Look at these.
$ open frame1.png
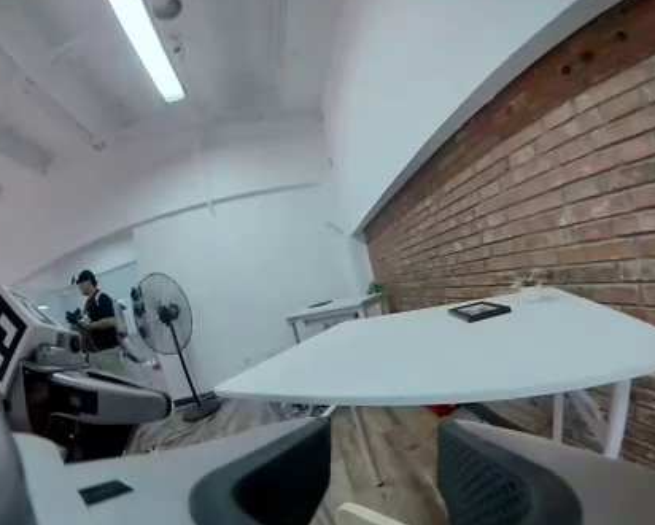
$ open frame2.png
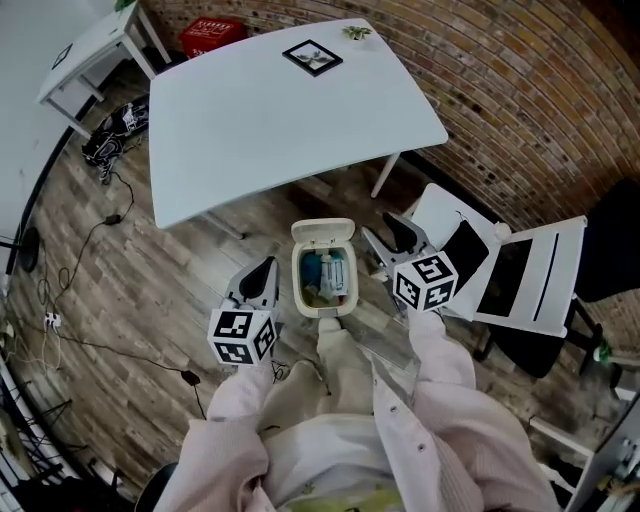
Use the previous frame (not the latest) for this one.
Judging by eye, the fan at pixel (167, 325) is 7.0 ft from the camera.
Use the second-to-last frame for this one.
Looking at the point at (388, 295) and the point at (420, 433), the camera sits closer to the point at (420, 433).
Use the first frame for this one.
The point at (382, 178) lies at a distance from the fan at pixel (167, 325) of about 7.5 ft.
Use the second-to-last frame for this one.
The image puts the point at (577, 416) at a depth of 1.3 ft.
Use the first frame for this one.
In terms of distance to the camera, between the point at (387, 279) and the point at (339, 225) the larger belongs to the point at (339, 225).
